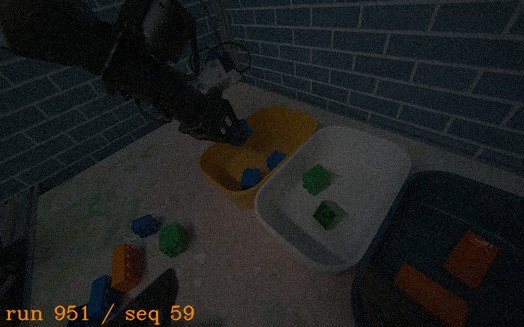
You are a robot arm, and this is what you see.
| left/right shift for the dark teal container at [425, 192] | 24.4 cm to the right |
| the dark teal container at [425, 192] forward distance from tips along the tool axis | 17.3 cm |
